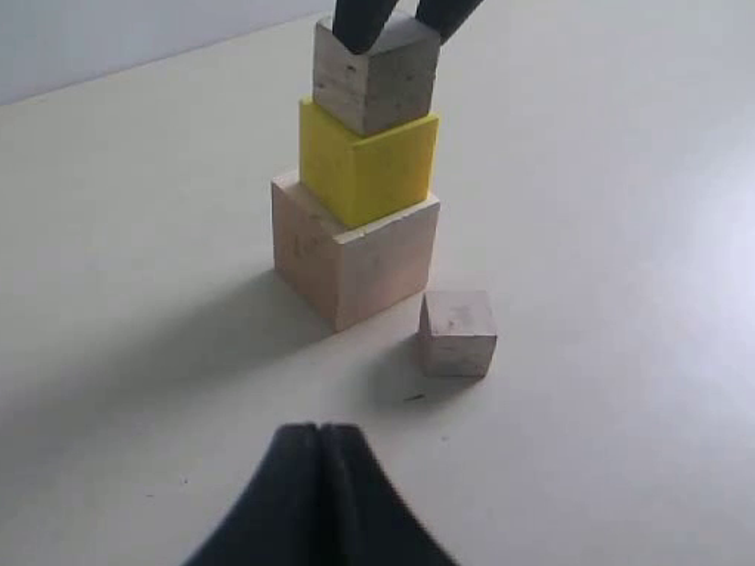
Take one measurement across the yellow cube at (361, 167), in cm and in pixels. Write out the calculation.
Physical size ≈ 8.1 cm
Edges: (300, 160), (430, 175)
Apparent size = sqrt((430 - 300)^2 + (175 - 160)^2) = 131 px
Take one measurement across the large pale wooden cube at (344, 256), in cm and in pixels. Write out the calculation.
Physical size ≈ 10.9 cm
Edges: (273, 244), (428, 270)
Apparent size = sqrt((428 - 273)^2 + (270 - 244)^2) = 157 px
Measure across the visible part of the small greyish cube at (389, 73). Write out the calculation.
Physical size ≈ 6.7 cm
Edges: (313, 73), (435, 73)
Apparent size = 435 - 313 = 122 px
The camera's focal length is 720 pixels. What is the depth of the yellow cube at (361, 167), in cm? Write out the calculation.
Distance from the camera = focal length * physical size / apparent size = 720 * 8.1 / 131 = 44.5 cm
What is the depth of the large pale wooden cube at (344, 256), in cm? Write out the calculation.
Distance from the camera = focal length * physical size / apparent size = 720 * 10.9 / 157 = 50.0 cm
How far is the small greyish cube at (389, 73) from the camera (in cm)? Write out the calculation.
Distance from the camera = focal length * physical size / apparent size = 720 * 6.7 / 122 = 39.5 cm
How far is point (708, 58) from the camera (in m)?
0.777
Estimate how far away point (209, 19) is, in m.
0.762
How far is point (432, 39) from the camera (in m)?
0.387
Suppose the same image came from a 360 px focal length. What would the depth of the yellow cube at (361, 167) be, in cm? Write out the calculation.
Distance from the camera = focal length * physical size / apparent size = 360 * 8.1 / 131 = 22.3 cm
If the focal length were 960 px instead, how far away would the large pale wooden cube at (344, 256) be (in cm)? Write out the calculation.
Distance from the camera = focal length * physical size / apparent size = 960 * 10.9 / 157 = 66.6 cm
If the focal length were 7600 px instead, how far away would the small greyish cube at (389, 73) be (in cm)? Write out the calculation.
Distance from the camera = focal length * physical size / apparent size = 7600 * 6.7 / 122 = 417.4 cm
